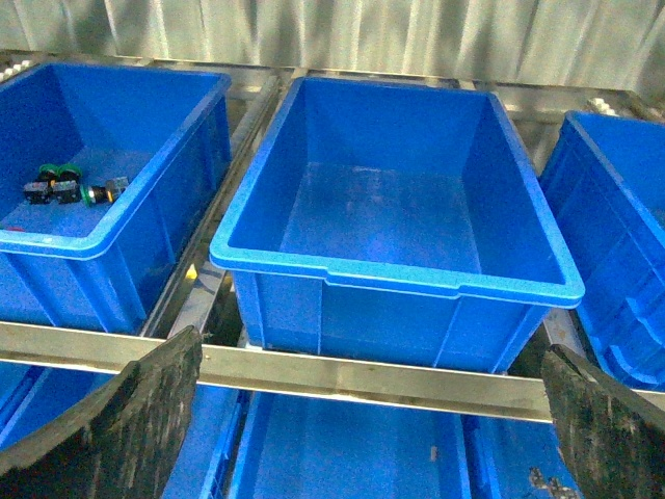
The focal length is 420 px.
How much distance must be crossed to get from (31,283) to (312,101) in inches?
21.17

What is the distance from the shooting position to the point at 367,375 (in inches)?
17.01

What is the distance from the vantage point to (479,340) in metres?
0.429

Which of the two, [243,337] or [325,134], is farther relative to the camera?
[325,134]

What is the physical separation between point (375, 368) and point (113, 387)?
0.373 meters

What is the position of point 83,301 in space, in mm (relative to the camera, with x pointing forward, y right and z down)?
(450, -271, 52)

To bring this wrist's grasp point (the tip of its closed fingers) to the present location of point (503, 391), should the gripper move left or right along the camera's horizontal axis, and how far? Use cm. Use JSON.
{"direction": "right", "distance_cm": 16.7}

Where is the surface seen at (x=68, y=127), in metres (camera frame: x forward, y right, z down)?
(0.779, -0.500, -0.241)

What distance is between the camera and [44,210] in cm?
67.3

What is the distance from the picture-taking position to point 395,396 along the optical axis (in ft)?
1.428

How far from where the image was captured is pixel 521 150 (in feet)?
1.841

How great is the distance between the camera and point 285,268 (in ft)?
1.231

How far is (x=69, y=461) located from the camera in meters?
0.063

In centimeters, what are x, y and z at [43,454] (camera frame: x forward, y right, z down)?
(6.2, -4.3, 3.0)

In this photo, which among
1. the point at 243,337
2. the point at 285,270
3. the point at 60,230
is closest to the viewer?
the point at 285,270

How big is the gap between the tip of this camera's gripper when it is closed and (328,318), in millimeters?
338

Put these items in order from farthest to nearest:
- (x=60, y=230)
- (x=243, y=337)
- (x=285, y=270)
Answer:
(x=60, y=230) > (x=243, y=337) > (x=285, y=270)

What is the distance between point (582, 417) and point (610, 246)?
1.675ft

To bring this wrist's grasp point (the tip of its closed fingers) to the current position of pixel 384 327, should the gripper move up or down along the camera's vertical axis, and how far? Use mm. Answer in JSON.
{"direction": "down", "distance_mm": 56}

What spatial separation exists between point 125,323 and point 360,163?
537 millimetres

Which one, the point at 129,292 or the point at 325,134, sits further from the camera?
the point at 325,134

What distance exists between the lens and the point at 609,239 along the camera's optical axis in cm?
50.9

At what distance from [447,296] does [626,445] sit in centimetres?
29.5

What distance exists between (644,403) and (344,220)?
2.078ft

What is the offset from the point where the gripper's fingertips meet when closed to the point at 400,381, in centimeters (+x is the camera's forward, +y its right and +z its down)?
(32.8, 6.3, 11.0)

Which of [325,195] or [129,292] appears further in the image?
[325,195]

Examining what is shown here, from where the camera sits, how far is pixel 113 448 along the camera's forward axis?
6.9 cm
